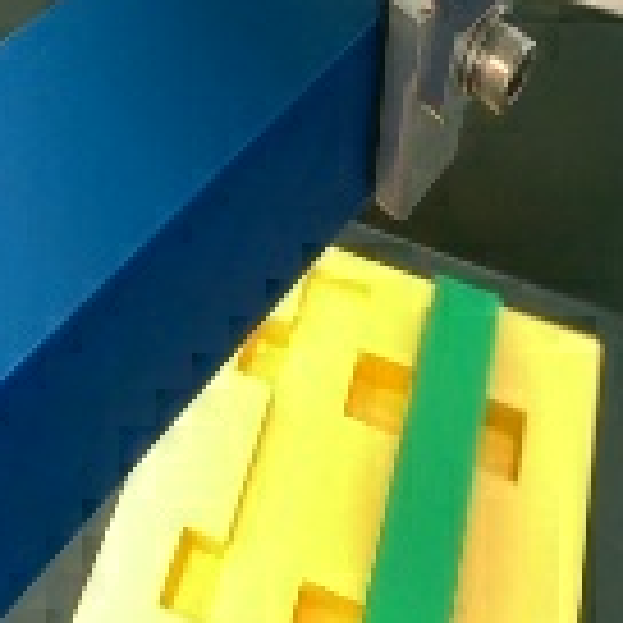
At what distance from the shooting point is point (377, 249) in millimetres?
505

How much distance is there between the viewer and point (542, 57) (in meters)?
0.417

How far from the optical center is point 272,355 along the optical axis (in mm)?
431

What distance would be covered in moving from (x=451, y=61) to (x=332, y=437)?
278 mm

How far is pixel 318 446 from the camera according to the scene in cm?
39.2

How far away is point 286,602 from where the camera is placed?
359mm

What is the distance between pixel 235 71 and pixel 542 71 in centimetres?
35.0

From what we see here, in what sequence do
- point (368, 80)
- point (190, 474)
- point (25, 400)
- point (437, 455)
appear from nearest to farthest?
1. point (25, 400)
2. point (368, 80)
3. point (437, 455)
4. point (190, 474)

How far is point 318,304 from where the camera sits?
43.4 centimetres

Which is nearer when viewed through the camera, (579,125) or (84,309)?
(84,309)

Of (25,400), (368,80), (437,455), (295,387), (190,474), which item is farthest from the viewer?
(295,387)

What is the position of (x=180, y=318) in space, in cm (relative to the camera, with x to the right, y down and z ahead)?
(-2.0, 0.1, 11.2)

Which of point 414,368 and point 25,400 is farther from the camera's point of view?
point 414,368

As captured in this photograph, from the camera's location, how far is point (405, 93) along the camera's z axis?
0.417 feet

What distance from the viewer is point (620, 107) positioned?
1.367ft

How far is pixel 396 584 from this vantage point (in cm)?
33.1

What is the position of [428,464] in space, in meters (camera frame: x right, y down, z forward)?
(0.056, 0.055, 0.354)

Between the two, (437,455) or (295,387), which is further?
(295,387)

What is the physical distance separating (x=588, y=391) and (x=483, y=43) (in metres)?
0.309

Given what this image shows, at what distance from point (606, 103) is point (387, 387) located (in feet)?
0.590

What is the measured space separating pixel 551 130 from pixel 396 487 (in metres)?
0.202

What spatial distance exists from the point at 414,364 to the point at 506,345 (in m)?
0.054

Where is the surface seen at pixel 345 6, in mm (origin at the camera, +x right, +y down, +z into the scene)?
(6, -40, 123)
